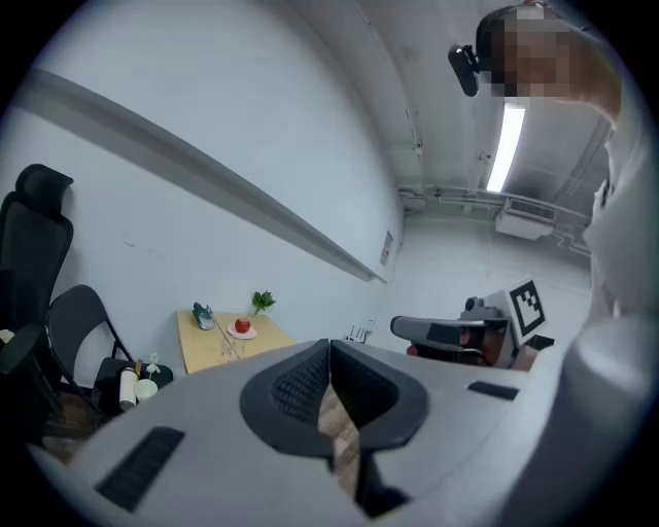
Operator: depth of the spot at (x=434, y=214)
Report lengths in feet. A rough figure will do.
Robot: 10 feet
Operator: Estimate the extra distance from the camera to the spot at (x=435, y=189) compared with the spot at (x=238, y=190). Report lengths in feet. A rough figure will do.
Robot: 4 feet
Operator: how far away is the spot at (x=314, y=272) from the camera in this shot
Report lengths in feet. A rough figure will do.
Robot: 5 feet
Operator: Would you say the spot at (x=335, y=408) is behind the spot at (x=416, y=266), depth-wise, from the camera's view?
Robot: Nope
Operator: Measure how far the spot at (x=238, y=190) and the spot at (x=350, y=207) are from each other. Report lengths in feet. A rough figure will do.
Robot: 3 feet
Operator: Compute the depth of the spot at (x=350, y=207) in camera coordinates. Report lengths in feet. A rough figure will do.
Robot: 5 feet
